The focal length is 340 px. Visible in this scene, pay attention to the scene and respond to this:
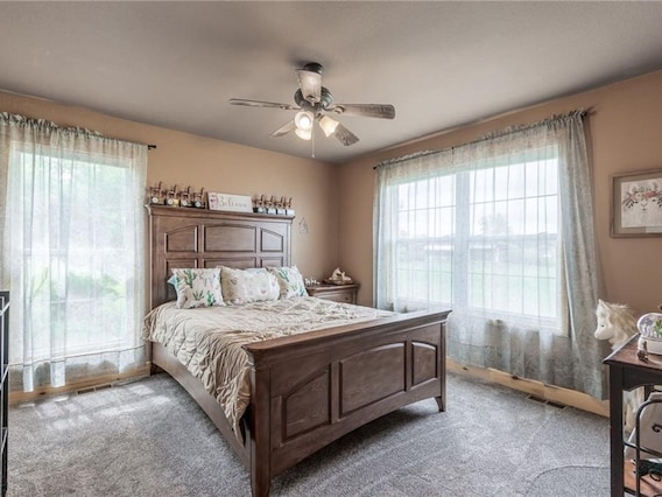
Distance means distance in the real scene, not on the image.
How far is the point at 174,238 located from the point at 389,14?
2857 millimetres

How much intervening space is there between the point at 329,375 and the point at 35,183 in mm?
2931

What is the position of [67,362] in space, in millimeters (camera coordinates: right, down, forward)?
(-2369, 1018, 2982)

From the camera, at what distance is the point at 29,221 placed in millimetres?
2796

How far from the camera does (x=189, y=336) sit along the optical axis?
2513 millimetres

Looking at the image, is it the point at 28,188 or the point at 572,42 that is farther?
the point at 28,188

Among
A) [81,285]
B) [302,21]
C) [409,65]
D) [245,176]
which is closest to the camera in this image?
[302,21]

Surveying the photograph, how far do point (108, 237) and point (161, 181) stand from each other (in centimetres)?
78

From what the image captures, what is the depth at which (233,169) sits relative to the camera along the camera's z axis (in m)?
4.13

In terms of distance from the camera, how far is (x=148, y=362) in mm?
3430

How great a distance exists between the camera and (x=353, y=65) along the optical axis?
94.1 inches

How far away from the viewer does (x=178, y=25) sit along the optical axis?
1928 mm

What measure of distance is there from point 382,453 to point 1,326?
216 cm

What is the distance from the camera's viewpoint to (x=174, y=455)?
2.12 m

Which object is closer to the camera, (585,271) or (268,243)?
(585,271)

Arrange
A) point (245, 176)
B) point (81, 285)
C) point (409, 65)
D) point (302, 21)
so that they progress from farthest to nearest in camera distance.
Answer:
point (245, 176) → point (81, 285) → point (409, 65) → point (302, 21)

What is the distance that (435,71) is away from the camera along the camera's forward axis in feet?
8.24

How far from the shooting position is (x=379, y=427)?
2.53m

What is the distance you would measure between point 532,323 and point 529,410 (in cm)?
72

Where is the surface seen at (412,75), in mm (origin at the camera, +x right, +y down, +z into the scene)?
(587, -1268, 2553)

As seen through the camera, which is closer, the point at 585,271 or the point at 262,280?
the point at 585,271

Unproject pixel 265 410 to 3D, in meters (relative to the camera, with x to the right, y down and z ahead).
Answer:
(-0.35, 0.84, 1.78)

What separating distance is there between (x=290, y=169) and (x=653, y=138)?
11.7ft
